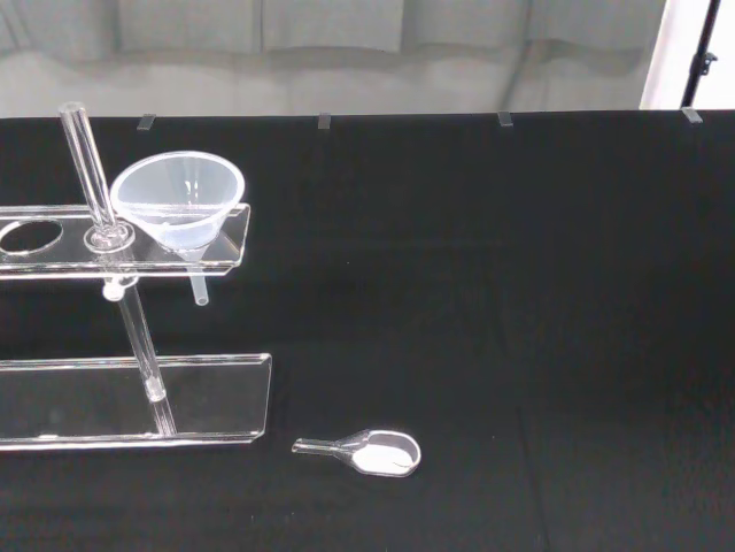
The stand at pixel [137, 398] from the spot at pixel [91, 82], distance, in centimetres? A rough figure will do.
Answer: 80 centimetres
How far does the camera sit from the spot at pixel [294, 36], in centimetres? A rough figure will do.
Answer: 117 centimetres
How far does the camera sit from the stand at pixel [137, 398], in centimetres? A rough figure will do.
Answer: 64 centimetres
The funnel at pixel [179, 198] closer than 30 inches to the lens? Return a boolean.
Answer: True
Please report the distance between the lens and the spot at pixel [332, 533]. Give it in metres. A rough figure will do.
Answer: 0.54 metres
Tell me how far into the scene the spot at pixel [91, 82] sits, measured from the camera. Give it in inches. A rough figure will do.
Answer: 49 inches
